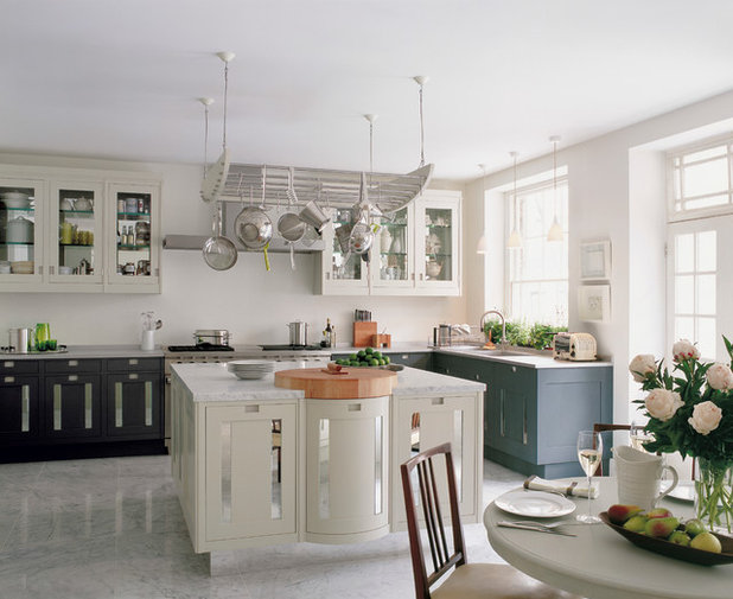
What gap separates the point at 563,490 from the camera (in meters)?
2.18

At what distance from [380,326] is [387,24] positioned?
429cm

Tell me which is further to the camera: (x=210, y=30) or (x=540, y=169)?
(x=540, y=169)

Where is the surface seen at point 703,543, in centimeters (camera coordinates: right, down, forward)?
(79, 57, 157)

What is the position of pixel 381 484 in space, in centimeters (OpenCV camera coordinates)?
(8, 96, 350)

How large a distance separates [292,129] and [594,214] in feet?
8.25

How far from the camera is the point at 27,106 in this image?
183 inches

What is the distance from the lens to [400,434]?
3.60m

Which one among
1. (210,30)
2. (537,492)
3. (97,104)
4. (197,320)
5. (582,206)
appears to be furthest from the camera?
(197,320)

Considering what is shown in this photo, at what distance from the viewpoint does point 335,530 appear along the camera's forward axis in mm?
3389

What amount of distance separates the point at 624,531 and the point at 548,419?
3.50 metres

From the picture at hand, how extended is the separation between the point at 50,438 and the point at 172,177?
2.61 m

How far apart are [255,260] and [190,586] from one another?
3960 millimetres

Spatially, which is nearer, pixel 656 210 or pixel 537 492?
pixel 537 492

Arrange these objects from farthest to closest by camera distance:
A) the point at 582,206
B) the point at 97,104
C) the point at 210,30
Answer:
1. the point at 582,206
2. the point at 97,104
3. the point at 210,30

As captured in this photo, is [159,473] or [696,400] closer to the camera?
[696,400]

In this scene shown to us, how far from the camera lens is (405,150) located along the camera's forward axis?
5.88 metres

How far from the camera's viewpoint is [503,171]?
265 inches

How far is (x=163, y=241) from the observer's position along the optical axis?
20.4ft

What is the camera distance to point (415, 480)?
4.36 metres

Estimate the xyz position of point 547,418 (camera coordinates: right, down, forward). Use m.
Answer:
(1.37, 0.90, 5.08)

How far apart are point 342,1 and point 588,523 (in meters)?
2.39

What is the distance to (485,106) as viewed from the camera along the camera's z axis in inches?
181
